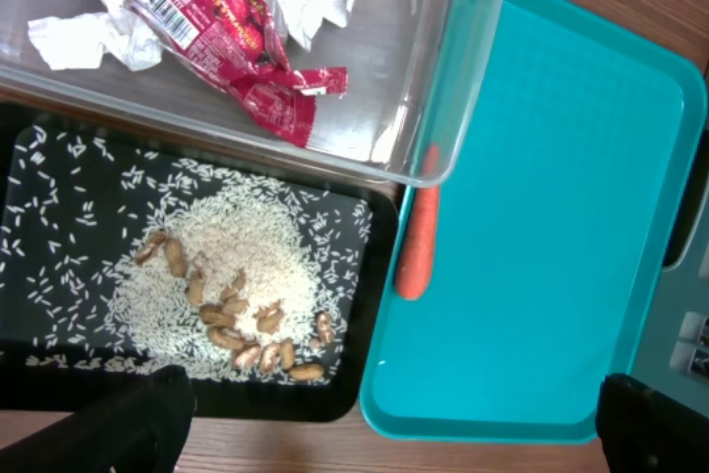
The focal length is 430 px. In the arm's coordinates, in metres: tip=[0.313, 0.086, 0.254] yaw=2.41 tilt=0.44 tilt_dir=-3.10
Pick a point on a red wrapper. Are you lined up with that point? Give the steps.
Red wrapper: at (221, 33)
Where the gripper would land: (290, 232)
Offset right in the image ≈ -0.042 m
Offset up in the image ≈ 0.134 m
Image right, in the arm's axes = (cos(yaw), sin(yaw)) = (cos(2.41), sin(2.41)) = (-0.744, 0.668)
Image up, in the arm's axes = (-sin(yaw), cos(yaw)) = (-0.668, -0.744)
Move = offset right × image right + offset up × image up = -0.042 × (-0.744, 0.668) + 0.134 × (-0.668, -0.744) = (-0.058, -0.128) m
Target = tip + move = (0.313, 0.086) + (-0.058, -0.128) = (0.255, -0.042) m
Length of the move = √((-0.058)² + (-0.128)²) = 0.141 m
Lined up (within 0.02 m)? 0.141 ≥ 0.02, so no
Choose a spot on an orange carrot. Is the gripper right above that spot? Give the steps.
Orange carrot: at (414, 273)
Where the gripper would land: (290, 232)
Offset right in the image ≈ 0.097 m
Offset up in the image ≈ -0.034 m
Image right, in the arm's axes = (cos(yaw), sin(yaw)) = (cos(2.41), sin(2.41)) = (-0.744, 0.668)
Image up, in the arm's axes = (-sin(yaw), cos(yaw)) = (-0.668, -0.744)
Move = offset right × image right + offset up × image up = 0.097 × (-0.744, 0.668) + (-0.034) × (-0.668, -0.744) = (-0.049, 0.090) m
Target = tip + move = (0.313, 0.086) + (-0.049, 0.090) = (0.264, 0.176) m
Length of the move = √((-0.049)² + 0.090²) = 0.102 m
Lined up (within 0.02 m)? 0.102 ≥ 0.02, so no
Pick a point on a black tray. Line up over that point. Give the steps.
Black tray: at (17, 386)
Where the gripper would land: (290, 232)
Offset right in the image ≈ -0.186 m
Offset up in the image ≈ -0.100 m
Image right, in the arm's axes = (cos(yaw), sin(yaw)) = (cos(2.41), sin(2.41)) = (-0.744, 0.668)
Image up, in the arm's axes = (-sin(yaw), cos(yaw)) = (-0.668, -0.744)
Move = offset right × image right + offset up × image up = -0.186 × (-0.744, 0.668) + (-0.100) × (-0.668, -0.744) = (0.205, -0.050) m
Target = tip + move = (0.313, 0.086) + (0.205, -0.050) = (0.518, 0.036) m
Length of the move = √(0.205² + (-0.050)²) = 0.211 m
Already lined up (within 0.02 m)? 0.211 ≥ 0.02, so no
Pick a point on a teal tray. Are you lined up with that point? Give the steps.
Teal tray: at (495, 354)
Where the gripper would land: (290, 232)
Offset right in the image ≈ 0.194 m
Offset up in the image ≈ -0.127 m
Image right, in the arm's axes = (cos(yaw), sin(yaw)) = (cos(2.41), sin(2.41)) = (-0.744, 0.668)
Image up, in the arm's axes = (-sin(yaw), cos(yaw)) = (-0.668, -0.744)
Move = offset right × image right + offset up × image up = 0.194 × (-0.744, 0.668) + (-0.127) × (-0.668, -0.744) = (-0.059, 0.224) m
Target = tip + move = (0.313, 0.086) + (-0.059, 0.224) = (0.254, 0.310) m
Length of the move = √((-0.059)² + 0.224²) = 0.232 m
Lined up (within 0.02 m)? 0.232 ≥ 0.02, so no
